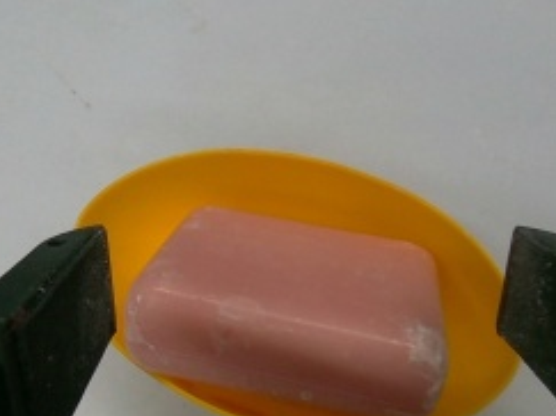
**Question:** What's the camera's distance to the pink soap bar?
1. 19.3 cm
2. 11.5 cm
**Answer:** 2

**Question:** distance from camera to the small orange plastic footed bowl?
1. 15.7 cm
2. 30.1 cm
3. 57.6 cm
4. 110.1 cm
**Answer:** 1

**Question:** So how long's the pink soap bar?
1. 3.5 cm
2. 1.7 cm
3. 7.2 cm
4. 15.0 cm
**Answer:** 3

**Question:** distance the small orange plastic footed bowl at column 280, row 184 and the pink soap bar at column 284, row 309
1. 5.4 cm
2. 3.1 cm
3. 1.8 cm
4. 9.3 cm
**Answer:** 1

